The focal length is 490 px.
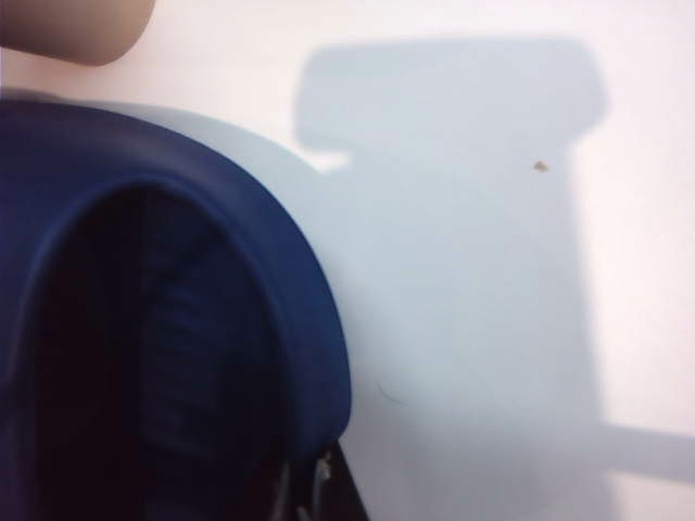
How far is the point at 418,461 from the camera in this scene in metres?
0.151

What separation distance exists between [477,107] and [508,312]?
0.057 meters

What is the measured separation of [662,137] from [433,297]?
2.79 inches

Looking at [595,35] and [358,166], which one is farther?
[358,166]

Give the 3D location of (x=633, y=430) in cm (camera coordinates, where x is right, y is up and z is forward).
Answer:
(7.4, -4.5, 13.1)

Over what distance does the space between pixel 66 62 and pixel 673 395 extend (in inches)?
8.67

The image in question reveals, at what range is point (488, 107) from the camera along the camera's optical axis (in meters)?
0.135

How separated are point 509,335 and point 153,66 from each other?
0.144m

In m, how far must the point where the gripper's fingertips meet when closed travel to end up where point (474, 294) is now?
0.068

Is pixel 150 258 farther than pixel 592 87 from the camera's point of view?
Yes

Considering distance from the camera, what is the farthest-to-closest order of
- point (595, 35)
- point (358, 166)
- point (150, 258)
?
point (150, 258)
point (358, 166)
point (595, 35)

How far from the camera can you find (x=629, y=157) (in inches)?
4.93

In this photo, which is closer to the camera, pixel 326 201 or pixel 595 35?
pixel 595 35

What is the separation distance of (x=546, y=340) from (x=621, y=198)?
42 millimetres

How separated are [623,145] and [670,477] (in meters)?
0.087

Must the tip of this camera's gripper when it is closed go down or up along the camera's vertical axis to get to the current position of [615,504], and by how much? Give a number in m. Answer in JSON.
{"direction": "down", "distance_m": 0.029}

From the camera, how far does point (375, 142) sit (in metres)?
0.146

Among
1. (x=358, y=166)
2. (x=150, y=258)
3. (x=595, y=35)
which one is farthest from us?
(x=150, y=258)

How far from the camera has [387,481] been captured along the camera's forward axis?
0.155 metres

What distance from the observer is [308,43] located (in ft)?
0.488

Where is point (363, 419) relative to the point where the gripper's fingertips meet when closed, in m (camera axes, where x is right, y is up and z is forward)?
(0.012, -0.013, 0.060)

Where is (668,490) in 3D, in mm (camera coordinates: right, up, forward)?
(83, -61, 130)

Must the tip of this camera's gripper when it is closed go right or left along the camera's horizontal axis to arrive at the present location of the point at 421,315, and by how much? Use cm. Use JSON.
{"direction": "right", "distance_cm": 2.9}

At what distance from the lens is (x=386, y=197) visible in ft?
0.480

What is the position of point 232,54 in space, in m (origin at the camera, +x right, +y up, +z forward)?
(-0.038, 0.065, 0.157)

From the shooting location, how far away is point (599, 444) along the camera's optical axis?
0.134 m

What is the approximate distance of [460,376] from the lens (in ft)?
0.474
